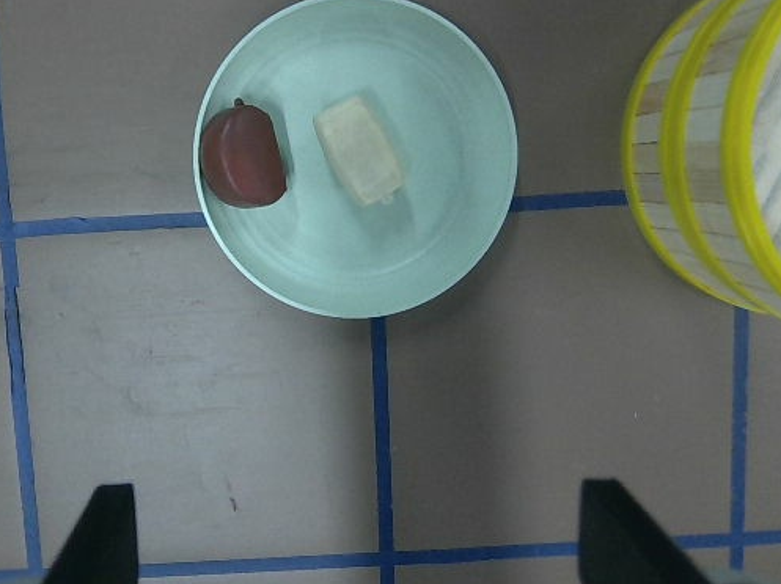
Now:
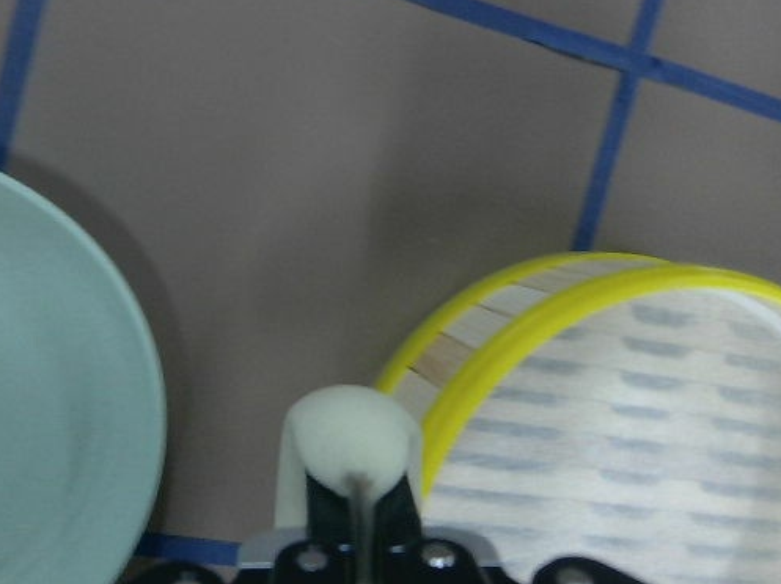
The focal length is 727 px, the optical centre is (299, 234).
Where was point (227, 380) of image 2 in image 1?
[532, 94]
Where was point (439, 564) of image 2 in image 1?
on the gripper
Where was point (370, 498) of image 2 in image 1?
on the gripper
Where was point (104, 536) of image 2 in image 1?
[490, 190]
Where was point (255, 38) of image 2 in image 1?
out of view
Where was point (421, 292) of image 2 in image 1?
[641, 8]
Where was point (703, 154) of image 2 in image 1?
out of view
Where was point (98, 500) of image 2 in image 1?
[479, 174]
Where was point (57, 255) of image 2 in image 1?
[422, 38]
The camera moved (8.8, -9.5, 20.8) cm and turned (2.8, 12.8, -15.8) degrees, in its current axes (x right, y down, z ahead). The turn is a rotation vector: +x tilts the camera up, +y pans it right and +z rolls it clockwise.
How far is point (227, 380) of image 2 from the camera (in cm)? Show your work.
In image 1: (532, 94)
Lens distortion: small
Corrected for the turn = (532, 94) rotated by (-2.8, -12.8, 15.8) degrees = (386, 179)
Disparity in y = 179 - 380 = -201 px
Pixels from centre = 179 - 234 = -55 px
Depth = (focal length · move down - pixels from centre · move ahead) / disparity = (727 · (-9.5) - (-55) · 20.8) / (-201) = (-6906.5 - (-1144)) / (-201) = -5762.5 / (-201) = 28.7 cm
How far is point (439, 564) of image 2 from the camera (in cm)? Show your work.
In image 1: it moves with the camera, so can't triangulate
Estimated depth ≈ 11.1 cm
